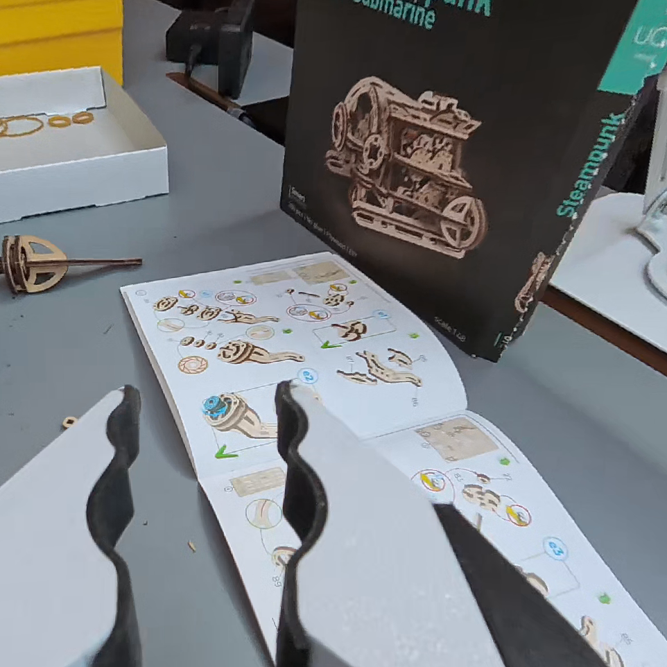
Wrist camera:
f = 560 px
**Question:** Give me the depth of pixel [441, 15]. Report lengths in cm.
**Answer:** 29.2 centimetres

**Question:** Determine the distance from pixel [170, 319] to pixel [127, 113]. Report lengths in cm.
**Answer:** 26.9 centimetres

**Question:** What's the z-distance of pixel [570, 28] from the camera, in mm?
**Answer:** 252 millimetres

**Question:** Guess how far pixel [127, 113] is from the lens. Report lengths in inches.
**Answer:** 19.3 inches

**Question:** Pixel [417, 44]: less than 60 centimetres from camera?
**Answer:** yep

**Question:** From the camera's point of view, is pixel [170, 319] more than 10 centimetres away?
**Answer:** yep

